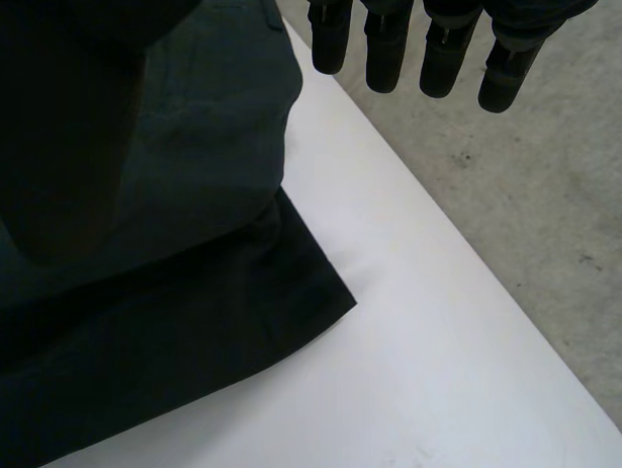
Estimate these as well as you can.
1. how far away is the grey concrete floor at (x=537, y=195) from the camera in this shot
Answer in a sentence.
The photo places the grey concrete floor at (x=537, y=195) at a depth of 530 millimeters.
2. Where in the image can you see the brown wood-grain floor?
I can't answer that: there isn't a brown wood-grain floor in the photo.
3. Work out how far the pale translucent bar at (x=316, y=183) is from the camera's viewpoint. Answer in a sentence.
This image doesn't seem to have a pale translucent bar in it.
